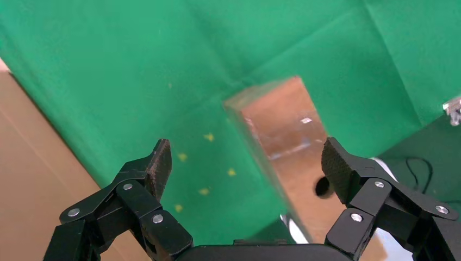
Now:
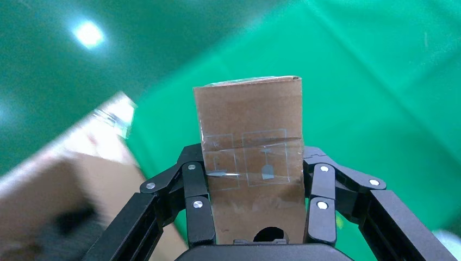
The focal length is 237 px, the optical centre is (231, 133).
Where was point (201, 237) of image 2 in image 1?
on the gripper
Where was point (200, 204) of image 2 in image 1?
on the gripper
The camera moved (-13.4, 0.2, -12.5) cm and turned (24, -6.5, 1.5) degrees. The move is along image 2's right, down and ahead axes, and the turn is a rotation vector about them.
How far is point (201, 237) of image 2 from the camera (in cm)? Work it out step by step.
In image 1: it moves with the camera, so can't triangulate
Depth: about 7.6 cm
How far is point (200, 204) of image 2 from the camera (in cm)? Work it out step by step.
In image 1: it moves with the camera, so can't triangulate
Depth: about 9.0 cm
